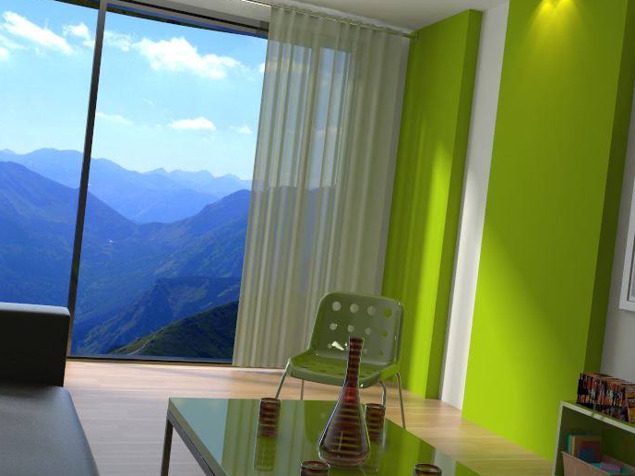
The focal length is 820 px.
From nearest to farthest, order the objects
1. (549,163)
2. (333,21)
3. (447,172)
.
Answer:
(549,163), (447,172), (333,21)

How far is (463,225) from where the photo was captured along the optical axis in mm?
5424

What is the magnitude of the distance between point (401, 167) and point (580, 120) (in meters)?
2.12

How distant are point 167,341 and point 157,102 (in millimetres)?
3392

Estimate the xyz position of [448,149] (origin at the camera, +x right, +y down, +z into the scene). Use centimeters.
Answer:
(89, -60, 553)

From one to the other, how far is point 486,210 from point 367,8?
1.79m

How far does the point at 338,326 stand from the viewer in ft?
13.7

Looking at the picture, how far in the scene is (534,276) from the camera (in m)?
4.43

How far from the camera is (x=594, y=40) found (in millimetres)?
4151

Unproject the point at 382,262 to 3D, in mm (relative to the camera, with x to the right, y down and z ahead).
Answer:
(504, 189, 6301)

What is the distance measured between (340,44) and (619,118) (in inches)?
100

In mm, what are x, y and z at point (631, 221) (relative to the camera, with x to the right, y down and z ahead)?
(1514, -79, 3849)

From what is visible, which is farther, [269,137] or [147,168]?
[147,168]

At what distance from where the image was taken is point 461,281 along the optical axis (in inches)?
211

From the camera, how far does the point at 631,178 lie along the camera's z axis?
3927 millimetres

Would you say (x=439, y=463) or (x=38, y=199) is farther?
(x=38, y=199)

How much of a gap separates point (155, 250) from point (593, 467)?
9023 mm

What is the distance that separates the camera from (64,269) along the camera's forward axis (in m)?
11.5

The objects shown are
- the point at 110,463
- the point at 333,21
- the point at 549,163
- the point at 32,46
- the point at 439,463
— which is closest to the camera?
the point at 439,463

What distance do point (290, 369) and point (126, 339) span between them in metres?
8.45

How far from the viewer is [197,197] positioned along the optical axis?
468 inches

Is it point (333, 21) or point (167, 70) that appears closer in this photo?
point (333, 21)

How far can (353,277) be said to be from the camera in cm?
609
